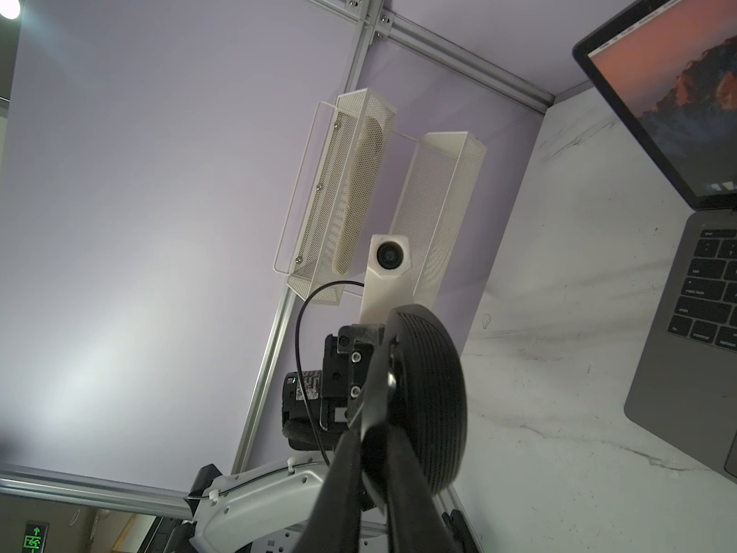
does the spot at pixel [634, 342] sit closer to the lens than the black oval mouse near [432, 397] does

No

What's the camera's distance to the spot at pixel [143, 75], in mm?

549 millimetres

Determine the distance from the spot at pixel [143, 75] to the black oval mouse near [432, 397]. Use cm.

71.8 centimetres

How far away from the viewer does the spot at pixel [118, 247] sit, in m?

0.599 metres

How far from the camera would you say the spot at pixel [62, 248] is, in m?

0.587 metres

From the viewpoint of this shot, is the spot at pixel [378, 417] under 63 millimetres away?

No

